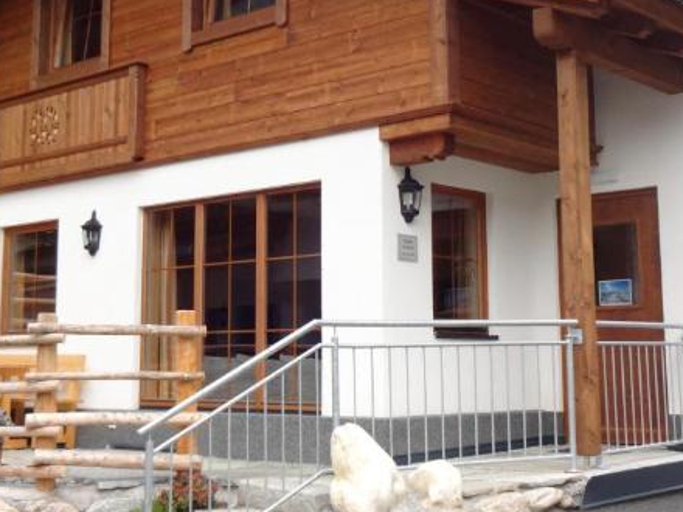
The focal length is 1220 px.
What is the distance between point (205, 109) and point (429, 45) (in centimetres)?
239

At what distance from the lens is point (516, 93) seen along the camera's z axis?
9.19 m

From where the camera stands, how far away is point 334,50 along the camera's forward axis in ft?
30.1

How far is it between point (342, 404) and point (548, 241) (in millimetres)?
2364

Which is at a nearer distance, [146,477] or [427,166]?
[146,477]

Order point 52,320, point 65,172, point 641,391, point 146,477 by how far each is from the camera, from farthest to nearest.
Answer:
point 65,172, point 641,391, point 52,320, point 146,477

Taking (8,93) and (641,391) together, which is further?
(8,93)

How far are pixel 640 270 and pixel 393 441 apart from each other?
7.98ft

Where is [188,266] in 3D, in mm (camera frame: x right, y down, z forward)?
(-1289, 80, 10270)

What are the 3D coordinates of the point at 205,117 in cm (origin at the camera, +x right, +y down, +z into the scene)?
(-113, -116, 1008)

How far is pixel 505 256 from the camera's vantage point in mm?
9775

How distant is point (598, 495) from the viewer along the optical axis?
7311mm

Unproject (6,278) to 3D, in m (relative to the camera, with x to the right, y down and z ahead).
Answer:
(-3.32, 0.22, 12.06)

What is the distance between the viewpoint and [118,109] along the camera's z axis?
35.2ft

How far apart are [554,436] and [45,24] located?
6.40m

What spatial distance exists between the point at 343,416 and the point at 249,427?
87cm

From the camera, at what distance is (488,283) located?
9.60 meters

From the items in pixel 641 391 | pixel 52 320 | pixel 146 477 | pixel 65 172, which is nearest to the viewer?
pixel 146 477

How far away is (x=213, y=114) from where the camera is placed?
32.9ft

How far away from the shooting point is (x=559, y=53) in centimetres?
804

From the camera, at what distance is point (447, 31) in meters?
8.45

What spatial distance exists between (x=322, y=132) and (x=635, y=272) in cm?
265

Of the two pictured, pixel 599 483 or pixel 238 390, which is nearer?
pixel 599 483
